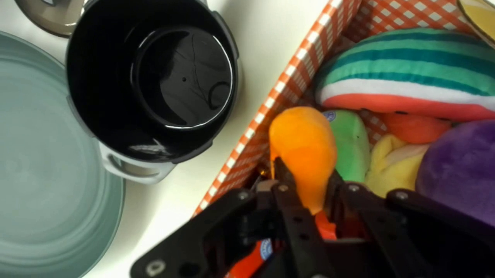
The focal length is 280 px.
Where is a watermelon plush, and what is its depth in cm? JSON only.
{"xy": [409, 69], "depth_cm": 16.2}
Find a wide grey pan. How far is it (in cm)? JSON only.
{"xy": [34, 166], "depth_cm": 28.8}
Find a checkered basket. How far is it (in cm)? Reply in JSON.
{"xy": [268, 99], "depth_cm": 16.3}
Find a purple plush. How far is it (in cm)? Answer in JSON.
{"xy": [460, 170], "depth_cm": 14.6}
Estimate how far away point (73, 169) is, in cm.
28.5
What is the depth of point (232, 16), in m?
0.250
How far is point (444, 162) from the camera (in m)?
0.154
